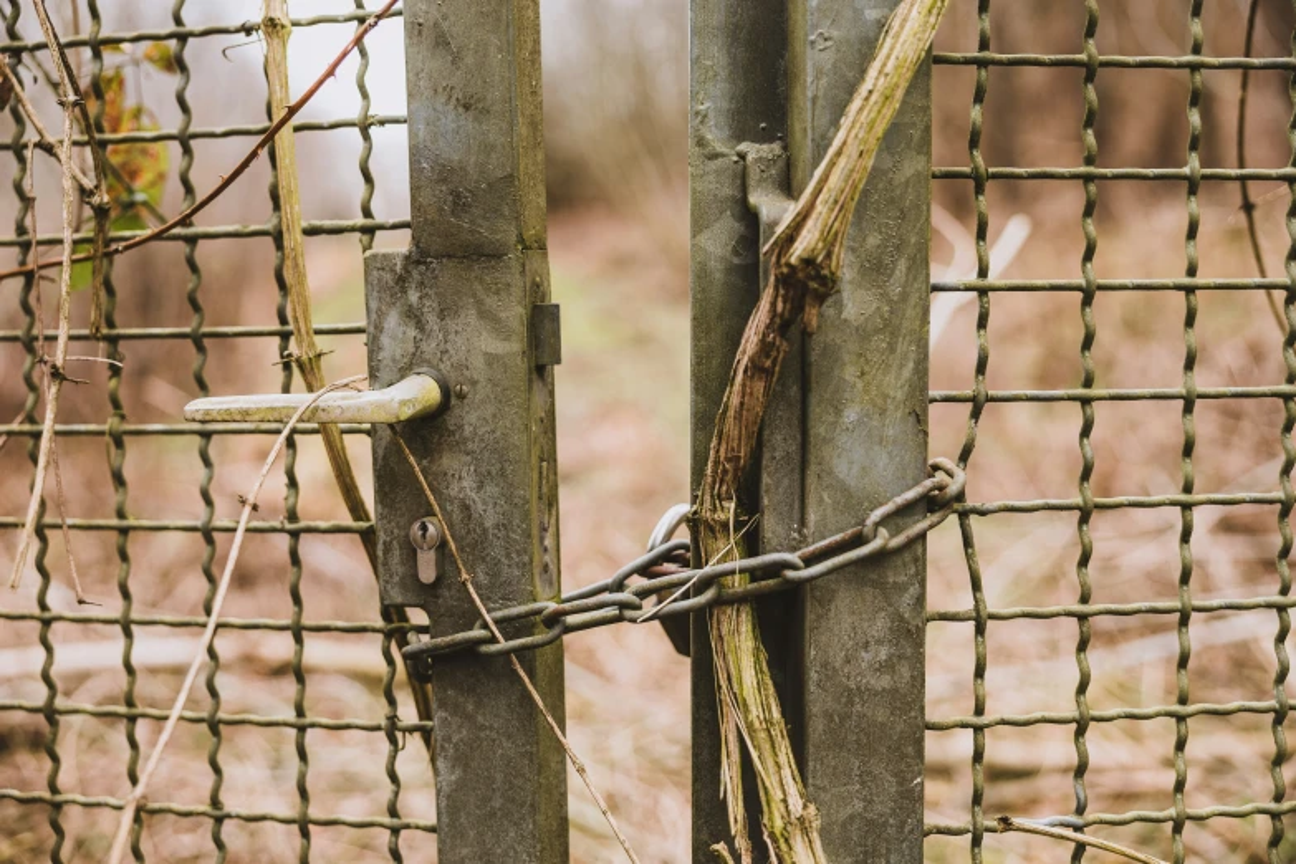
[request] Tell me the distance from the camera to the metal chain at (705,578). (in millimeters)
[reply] ~617 millimetres
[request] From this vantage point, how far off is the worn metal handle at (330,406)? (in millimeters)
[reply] ~618 millimetres
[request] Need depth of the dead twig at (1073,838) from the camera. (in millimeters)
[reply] ~670 millimetres
